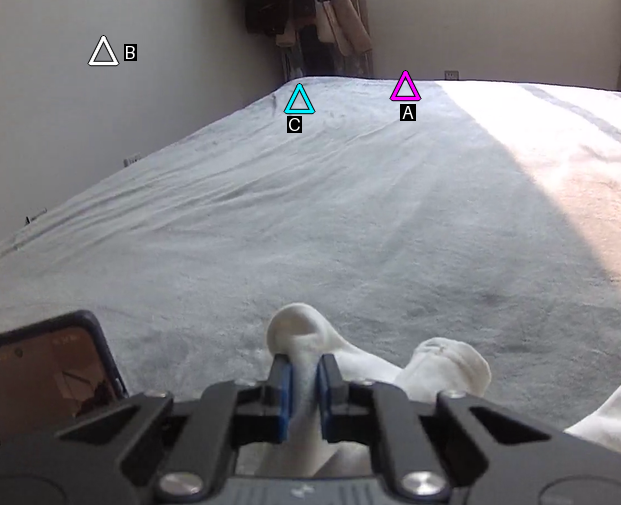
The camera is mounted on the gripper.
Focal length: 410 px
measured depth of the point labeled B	135.5 cm
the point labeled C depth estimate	127.6 cm
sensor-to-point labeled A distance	127.2 cm
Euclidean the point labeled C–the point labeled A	35.6 cm
